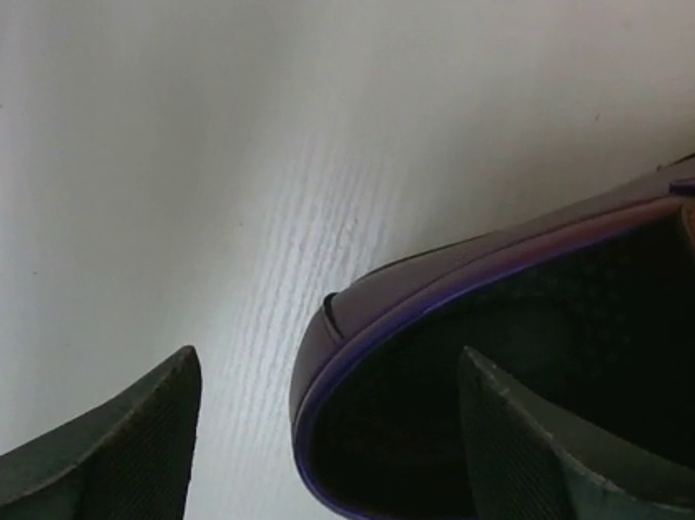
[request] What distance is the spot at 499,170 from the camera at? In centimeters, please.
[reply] 25.0 cm from the camera.
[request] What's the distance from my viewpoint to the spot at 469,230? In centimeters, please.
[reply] Somewhere near 25.4 cm.
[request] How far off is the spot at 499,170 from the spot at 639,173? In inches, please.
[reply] Somewhere around 2.0 in.
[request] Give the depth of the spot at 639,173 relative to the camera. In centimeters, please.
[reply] Its depth is about 23.9 cm.
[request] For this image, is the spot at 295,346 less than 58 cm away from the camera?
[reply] Yep
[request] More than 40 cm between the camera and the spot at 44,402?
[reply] Nope
